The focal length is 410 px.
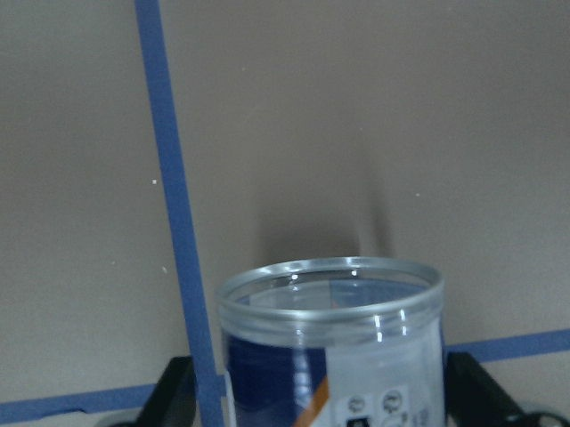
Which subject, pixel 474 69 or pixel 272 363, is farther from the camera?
pixel 474 69

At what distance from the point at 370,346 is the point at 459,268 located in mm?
91

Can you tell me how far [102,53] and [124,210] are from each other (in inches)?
2.69

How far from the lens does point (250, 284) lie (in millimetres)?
181

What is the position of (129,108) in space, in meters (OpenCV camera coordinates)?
(-0.068, -0.046, 0.179)

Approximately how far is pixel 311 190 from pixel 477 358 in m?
0.106

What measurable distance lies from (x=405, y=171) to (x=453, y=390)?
8.9cm

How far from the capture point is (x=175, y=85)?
0.179 metres

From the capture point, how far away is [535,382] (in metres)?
0.185

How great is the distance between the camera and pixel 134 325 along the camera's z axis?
0.603 ft

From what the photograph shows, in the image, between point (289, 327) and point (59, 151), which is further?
point (59, 151)

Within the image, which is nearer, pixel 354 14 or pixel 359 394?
pixel 359 394

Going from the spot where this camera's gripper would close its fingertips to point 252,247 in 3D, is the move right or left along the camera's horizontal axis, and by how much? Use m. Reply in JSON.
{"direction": "left", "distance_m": 0.027}

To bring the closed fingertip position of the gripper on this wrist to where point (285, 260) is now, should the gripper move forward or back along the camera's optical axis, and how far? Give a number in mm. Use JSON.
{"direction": "forward", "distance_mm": 22}

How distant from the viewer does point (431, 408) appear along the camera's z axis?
120mm

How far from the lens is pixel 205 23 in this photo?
17.8 cm

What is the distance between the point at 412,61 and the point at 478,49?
0.095 ft

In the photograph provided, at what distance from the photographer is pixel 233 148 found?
0.180 m

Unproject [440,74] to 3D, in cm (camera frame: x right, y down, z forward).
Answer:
(6.7, -6.1, 17.9)

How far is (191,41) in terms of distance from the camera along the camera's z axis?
178 mm

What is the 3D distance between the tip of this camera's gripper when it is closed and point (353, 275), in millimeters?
41

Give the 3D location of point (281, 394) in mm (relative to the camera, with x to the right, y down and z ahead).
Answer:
(-1, 49, 112)

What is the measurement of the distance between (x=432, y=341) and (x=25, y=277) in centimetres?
17.7

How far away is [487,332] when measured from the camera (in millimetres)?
184

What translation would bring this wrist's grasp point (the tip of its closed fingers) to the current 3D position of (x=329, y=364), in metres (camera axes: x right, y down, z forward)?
(-0.001, -0.018, -0.051)
